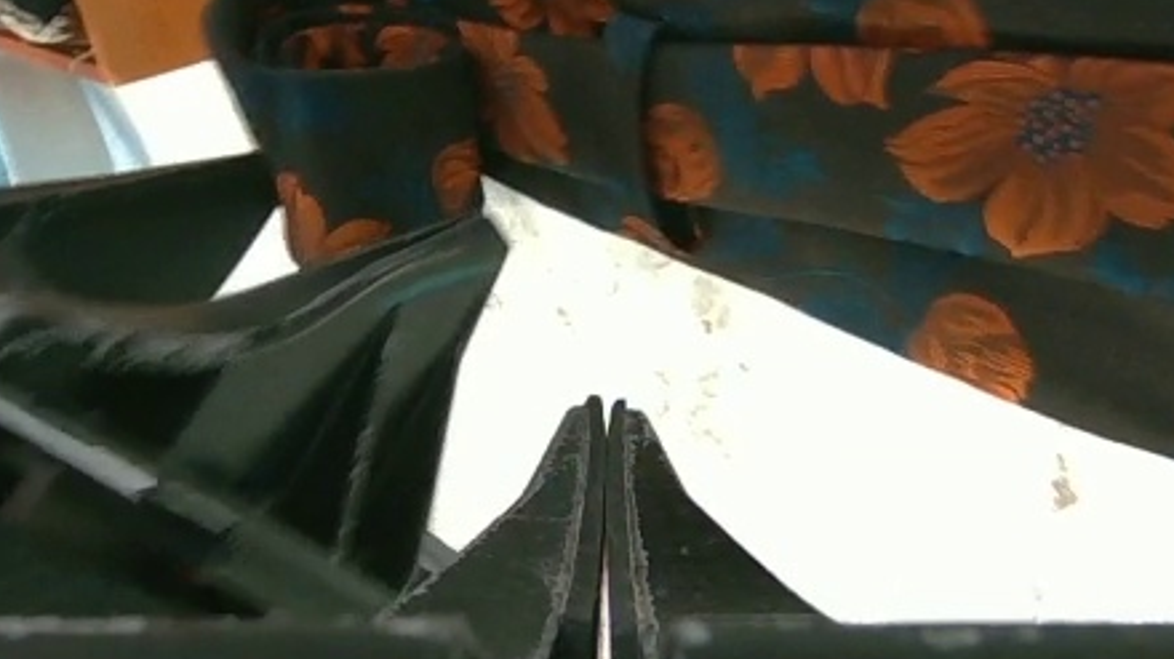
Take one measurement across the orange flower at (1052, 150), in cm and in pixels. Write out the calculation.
True size ≈ 2.7 cm
Opposite edges: (1052, 57), (1052, 252)
Size in the image = 252 − 57 = 195 px
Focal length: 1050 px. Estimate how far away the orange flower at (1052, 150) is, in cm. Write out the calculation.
Depth = focal length × true size / size in the image = 1050 × 2.7 / 195 = 14.5 cm
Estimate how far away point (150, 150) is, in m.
0.491
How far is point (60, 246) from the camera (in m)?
0.210
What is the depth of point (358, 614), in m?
0.173
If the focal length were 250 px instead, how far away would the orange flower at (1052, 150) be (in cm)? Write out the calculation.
Depth = focal length × true size / size in the image = 250 × 2.7 / 195 = 3.5 cm
